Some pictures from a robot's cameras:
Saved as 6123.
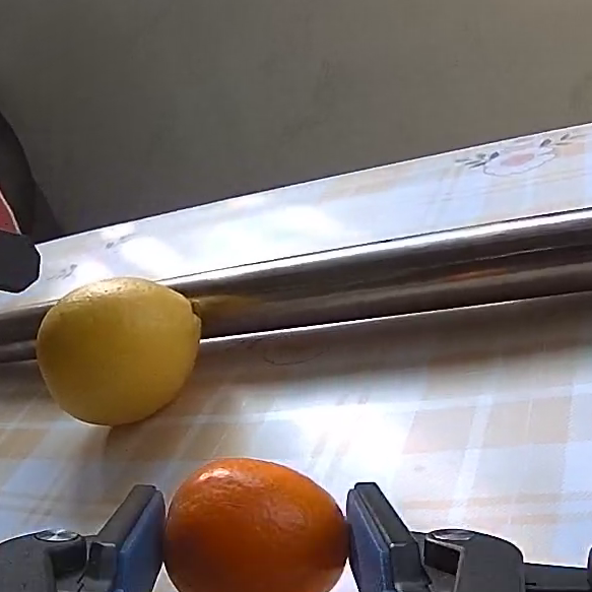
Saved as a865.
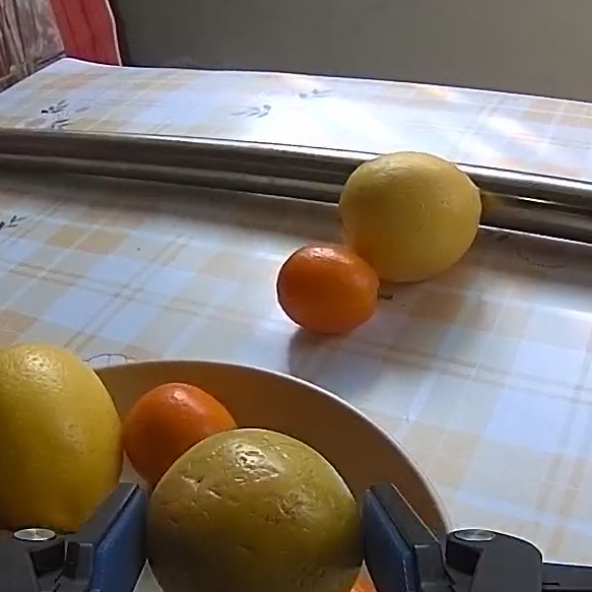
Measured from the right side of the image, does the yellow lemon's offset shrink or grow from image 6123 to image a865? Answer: shrink
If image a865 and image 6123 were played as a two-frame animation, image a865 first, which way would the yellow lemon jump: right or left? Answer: left
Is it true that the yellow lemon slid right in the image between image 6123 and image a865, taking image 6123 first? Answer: yes
